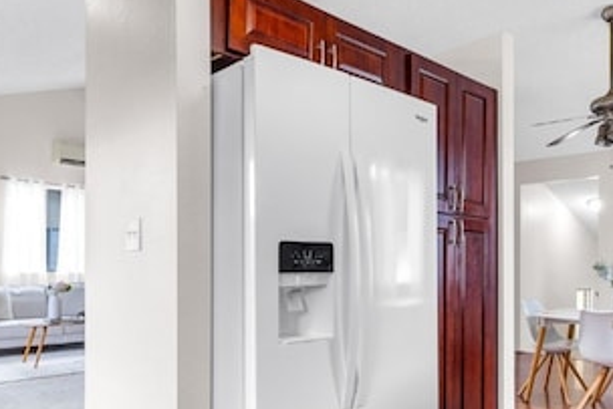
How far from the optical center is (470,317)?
2.93 m

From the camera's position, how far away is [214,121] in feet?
6.39

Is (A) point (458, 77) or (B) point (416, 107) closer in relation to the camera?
(B) point (416, 107)

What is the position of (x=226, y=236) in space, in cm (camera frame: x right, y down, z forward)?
(-25, 11, 185)

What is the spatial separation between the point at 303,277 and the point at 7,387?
14.2ft

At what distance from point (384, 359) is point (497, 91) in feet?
6.58

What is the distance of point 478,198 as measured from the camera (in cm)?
309

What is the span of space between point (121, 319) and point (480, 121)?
7.17ft

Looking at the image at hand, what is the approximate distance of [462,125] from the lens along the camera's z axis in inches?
120

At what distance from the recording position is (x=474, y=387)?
2888mm

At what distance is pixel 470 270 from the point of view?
9.77 feet

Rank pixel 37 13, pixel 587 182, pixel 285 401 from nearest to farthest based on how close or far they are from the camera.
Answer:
1. pixel 285 401
2. pixel 37 13
3. pixel 587 182

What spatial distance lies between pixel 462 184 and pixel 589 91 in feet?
9.65

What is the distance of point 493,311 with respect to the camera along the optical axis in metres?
3.10

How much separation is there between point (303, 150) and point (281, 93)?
7.3 inches

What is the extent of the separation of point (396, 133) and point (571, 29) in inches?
108

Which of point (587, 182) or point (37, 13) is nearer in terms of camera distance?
point (37, 13)

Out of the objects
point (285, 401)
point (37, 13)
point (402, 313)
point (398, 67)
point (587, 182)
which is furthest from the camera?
point (587, 182)

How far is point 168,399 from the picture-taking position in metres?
1.79

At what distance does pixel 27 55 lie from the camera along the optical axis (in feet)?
19.2

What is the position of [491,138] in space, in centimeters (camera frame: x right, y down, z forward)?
(108, -37, 325)

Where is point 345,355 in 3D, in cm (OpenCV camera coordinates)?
(14, 52, 188)

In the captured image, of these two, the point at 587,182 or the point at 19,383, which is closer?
the point at 19,383
